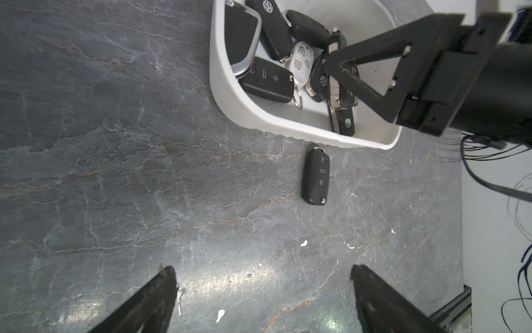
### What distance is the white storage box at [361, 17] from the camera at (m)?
0.235 m.

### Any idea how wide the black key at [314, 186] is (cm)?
3.3 cm.

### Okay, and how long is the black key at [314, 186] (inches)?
2.7 in.

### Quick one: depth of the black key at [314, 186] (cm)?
22.5 cm.

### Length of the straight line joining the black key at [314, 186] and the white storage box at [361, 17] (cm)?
20.8 cm.

